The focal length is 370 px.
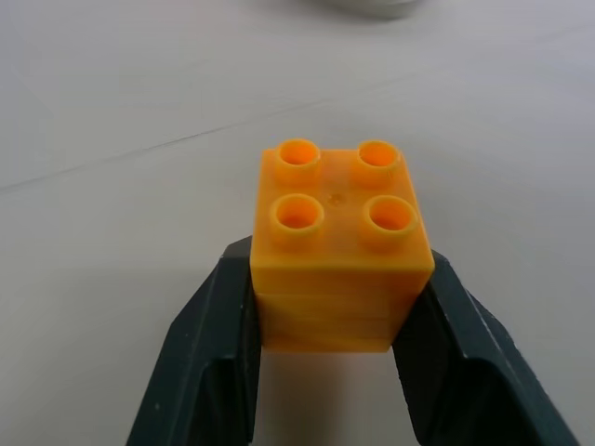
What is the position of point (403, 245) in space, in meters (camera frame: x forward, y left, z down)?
(0.067, -0.020, 0.004)

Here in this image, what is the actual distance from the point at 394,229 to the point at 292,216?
0.020 m

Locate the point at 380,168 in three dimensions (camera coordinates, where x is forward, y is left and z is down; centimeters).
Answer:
(7.6, -1.7, -1.2)

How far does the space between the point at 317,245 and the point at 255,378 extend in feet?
0.093

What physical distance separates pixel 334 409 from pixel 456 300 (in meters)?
0.036

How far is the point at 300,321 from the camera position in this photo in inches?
2.98

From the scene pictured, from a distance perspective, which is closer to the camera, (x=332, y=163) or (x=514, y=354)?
(x=514, y=354)

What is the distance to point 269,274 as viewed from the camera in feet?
0.216

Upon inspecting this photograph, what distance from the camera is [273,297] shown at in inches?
2.78

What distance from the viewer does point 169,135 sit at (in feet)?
0.536

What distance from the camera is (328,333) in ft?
0.256

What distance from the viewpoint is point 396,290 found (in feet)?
0.224

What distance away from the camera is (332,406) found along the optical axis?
3.12 inches

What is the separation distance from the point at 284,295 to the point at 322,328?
0.044ft

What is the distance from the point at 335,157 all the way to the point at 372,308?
3.4 centimetres

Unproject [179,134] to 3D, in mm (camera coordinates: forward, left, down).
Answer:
(165, 53, -41)

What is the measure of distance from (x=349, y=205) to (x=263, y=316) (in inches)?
1.12

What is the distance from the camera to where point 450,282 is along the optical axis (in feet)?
0.231

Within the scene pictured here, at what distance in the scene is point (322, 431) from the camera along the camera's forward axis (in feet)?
0.248
